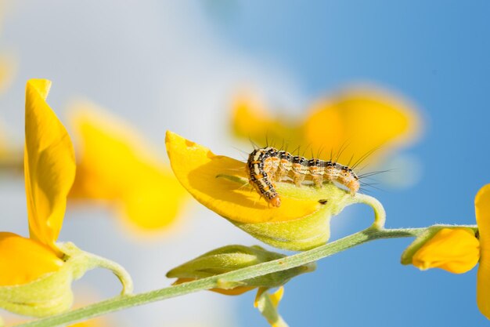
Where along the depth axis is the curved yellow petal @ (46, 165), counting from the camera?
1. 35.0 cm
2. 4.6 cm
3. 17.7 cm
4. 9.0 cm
4

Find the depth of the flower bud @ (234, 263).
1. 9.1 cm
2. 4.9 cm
1

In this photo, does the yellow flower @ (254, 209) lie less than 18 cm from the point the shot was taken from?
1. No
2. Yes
2

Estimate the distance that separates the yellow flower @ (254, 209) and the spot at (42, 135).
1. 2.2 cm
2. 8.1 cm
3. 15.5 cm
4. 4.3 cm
1

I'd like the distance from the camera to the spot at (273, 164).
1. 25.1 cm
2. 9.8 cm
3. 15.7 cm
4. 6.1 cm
2

